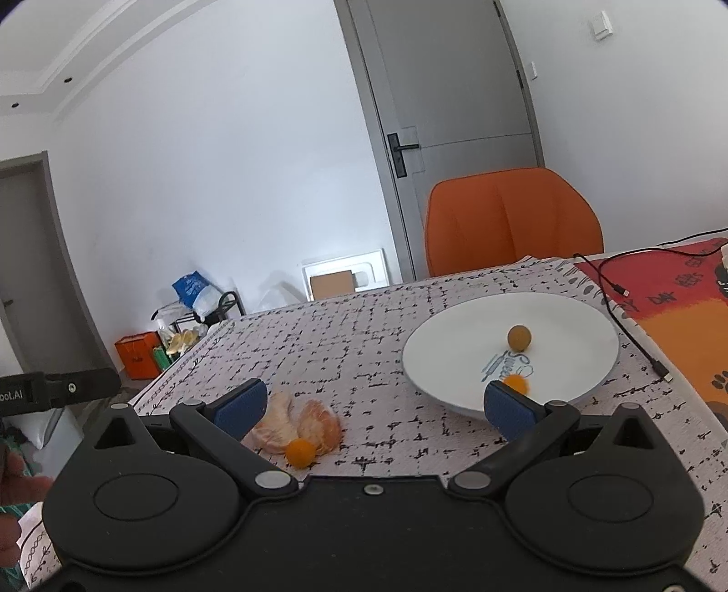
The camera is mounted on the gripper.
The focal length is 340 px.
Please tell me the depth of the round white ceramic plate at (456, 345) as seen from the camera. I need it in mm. Roughly 350 millimeters
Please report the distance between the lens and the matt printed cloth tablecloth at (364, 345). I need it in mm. Roughly 423 millimeters
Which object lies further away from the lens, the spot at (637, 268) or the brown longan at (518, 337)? The spot at (637, 268)
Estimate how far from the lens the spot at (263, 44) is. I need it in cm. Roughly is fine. Roughly 143 centimeters
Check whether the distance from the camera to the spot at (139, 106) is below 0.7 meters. Nope
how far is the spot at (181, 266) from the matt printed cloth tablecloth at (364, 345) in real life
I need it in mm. Roughly 2017 millimeters
